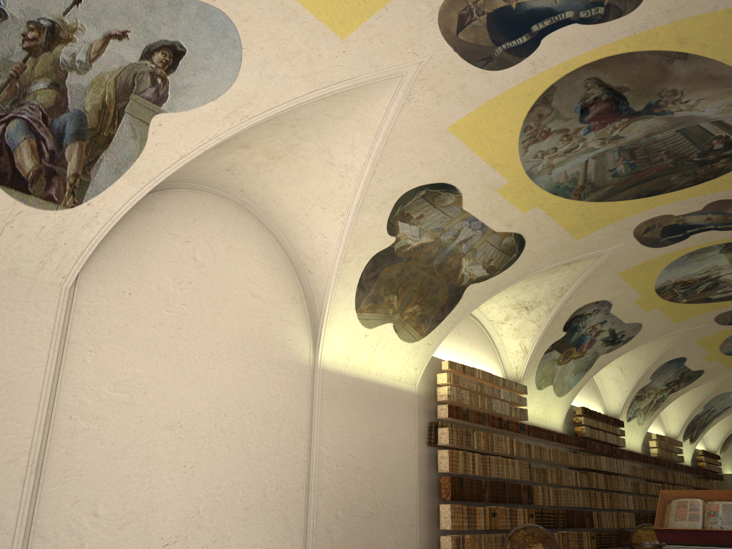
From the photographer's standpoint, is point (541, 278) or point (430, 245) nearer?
point (430, 245)

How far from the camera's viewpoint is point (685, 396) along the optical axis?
2775 centimetres

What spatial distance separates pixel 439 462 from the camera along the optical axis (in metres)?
13.5

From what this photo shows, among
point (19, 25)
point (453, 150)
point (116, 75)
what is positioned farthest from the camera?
point (453, 150)

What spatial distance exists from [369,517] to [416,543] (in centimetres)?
159

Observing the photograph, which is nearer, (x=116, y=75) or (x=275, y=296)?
(x=116, y=75)

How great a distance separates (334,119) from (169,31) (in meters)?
2.79

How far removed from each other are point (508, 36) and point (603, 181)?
4490mm

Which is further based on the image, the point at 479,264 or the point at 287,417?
the point at 479,264

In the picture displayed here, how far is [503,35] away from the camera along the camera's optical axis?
27.2ft

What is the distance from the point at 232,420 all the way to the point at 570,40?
24.0ft

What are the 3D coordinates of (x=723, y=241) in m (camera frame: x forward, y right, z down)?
(14.32, 8.07, -1.04)

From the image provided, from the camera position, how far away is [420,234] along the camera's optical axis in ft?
38.6

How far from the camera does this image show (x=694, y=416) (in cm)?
2872

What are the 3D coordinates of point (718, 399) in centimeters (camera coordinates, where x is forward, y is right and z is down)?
(2864, 1591, 510)

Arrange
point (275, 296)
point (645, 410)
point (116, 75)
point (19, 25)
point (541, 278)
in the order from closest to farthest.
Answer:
point (19, 25) → point (116, 75) → point (275, 296) → point (541, 278) → point (645, 410)

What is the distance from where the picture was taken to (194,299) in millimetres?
9735

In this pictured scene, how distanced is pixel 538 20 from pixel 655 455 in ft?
72.5

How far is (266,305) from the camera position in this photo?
10892 millimetres

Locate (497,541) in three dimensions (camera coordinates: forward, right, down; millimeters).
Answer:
(14106, 2919, 5660)

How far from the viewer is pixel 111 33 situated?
7.07 metres

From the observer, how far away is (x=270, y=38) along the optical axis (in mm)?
7759

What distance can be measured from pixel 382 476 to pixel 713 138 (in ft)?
27.4
